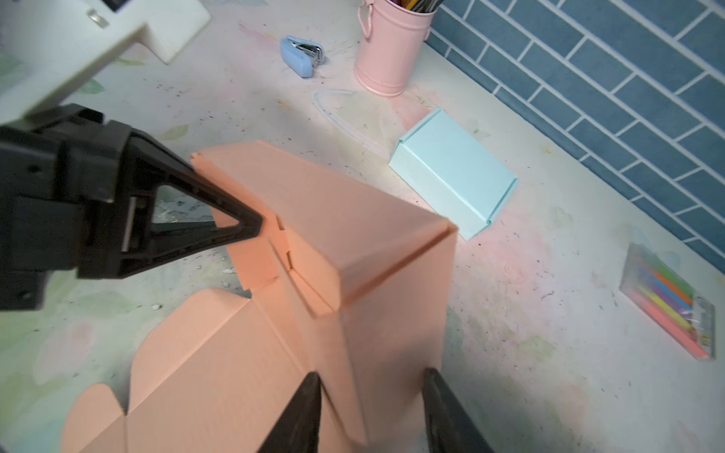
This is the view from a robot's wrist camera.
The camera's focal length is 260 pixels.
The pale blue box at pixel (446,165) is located 12 in from the end effector's fingertips.
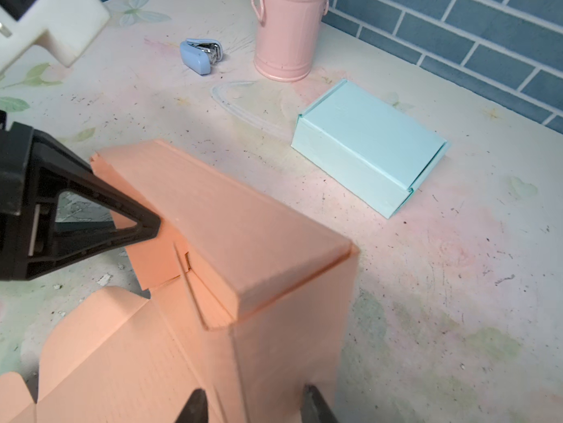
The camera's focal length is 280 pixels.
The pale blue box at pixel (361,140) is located 12 in from the end effector's fingertips.
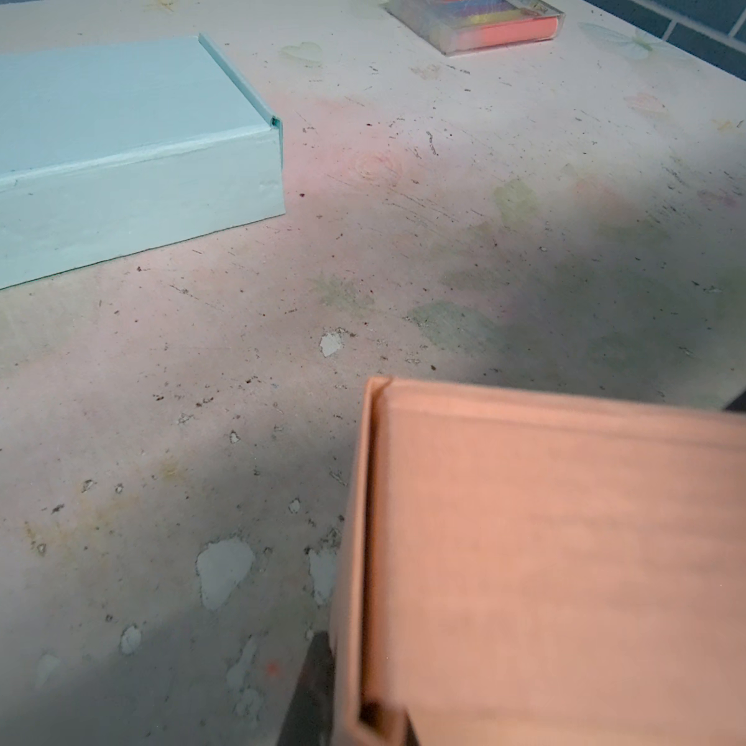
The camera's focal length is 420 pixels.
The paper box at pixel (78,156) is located 8 in from the end effector's fingertips.
